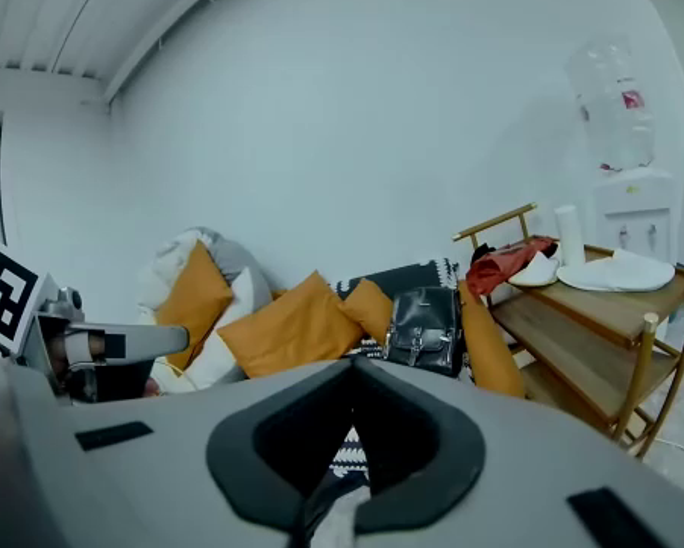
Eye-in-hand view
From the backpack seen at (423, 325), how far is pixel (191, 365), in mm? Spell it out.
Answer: nine hundred sixty-six millimetres
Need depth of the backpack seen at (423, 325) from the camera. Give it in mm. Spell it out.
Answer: seven hundred thirty-five millimetres
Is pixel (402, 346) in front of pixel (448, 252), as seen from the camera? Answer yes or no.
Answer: yes
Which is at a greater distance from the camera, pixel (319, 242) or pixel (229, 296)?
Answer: pixel (319, 242)
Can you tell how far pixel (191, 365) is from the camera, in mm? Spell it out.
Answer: eight hundred ninety-five millimetres
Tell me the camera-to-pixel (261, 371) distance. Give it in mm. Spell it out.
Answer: seven hundred sixty-seven millimetres
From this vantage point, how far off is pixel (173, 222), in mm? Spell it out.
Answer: one thousand three hundred forty-four millimetres
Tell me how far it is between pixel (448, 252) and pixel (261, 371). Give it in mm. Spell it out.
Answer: eight hundred seventy-nine millimetres
